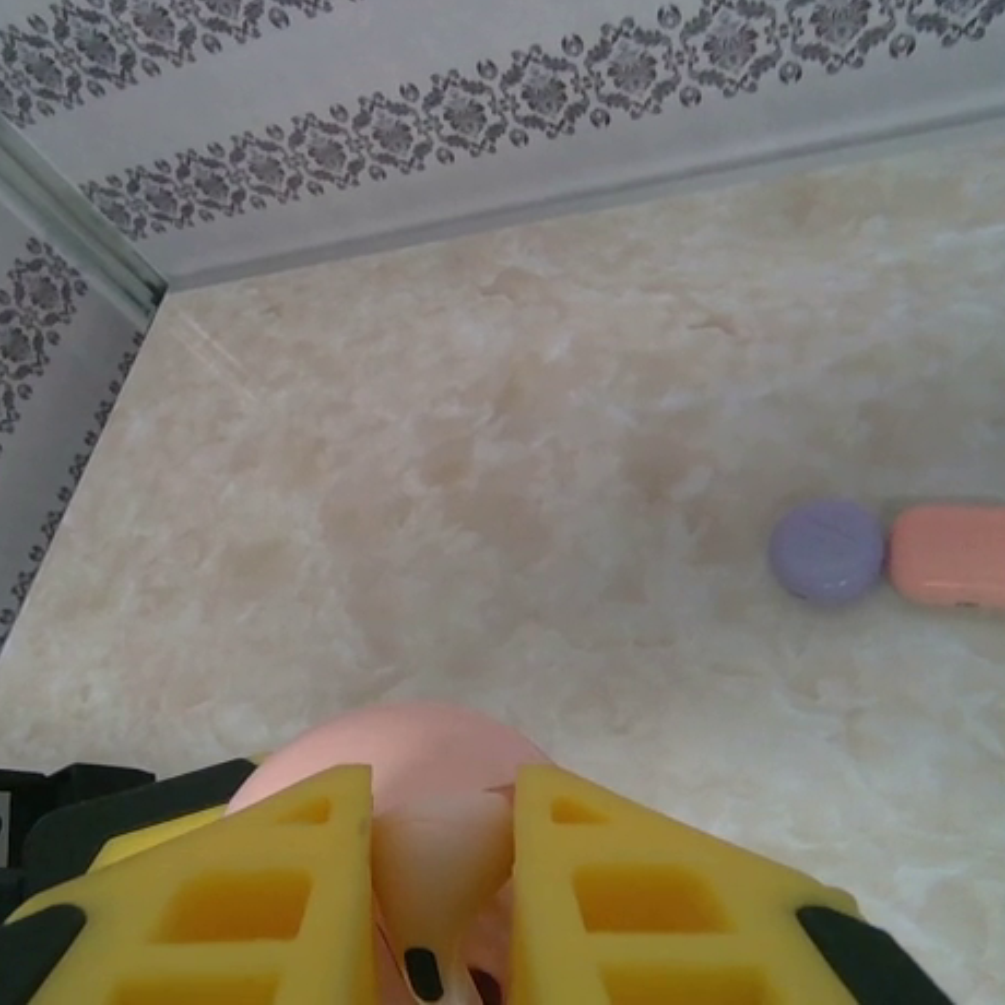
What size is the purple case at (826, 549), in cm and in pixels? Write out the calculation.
Physical span ≈ 5.0 cm
Edges: (826, 499), (826, 606)
Span in the image = 606 − 499 = 107 px
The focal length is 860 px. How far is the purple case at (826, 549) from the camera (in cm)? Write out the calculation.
Depth = focal length × physical span / span in the image = 860 × 5.0 / 107 = 40.2 cm
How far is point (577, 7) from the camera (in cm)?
51.2
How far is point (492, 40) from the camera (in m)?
0.543
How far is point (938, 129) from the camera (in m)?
0.505
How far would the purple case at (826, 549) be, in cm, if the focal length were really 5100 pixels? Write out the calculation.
Depth = focal length × physical span / span in the image = 5100 × 5.0 / 107 = 238.3 cm
